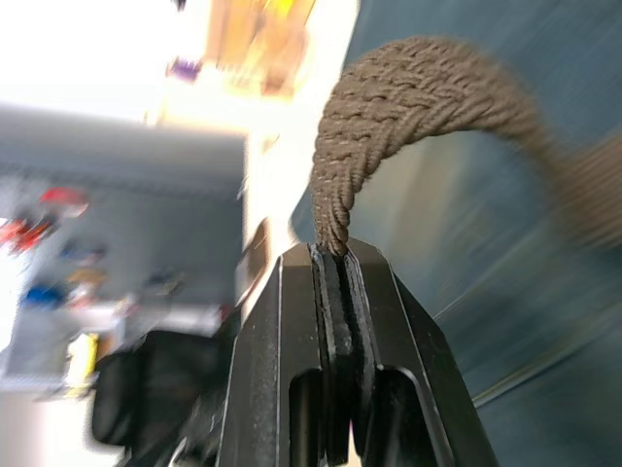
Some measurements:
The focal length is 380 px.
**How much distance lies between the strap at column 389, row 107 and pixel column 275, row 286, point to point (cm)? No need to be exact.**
4 cm

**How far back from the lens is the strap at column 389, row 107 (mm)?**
76 mm

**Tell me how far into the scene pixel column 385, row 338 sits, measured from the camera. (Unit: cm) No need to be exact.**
6 cm

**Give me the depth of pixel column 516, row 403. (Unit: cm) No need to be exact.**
14 cm

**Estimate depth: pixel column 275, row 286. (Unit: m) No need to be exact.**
0.07 m

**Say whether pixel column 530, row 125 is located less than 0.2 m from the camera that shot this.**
yep

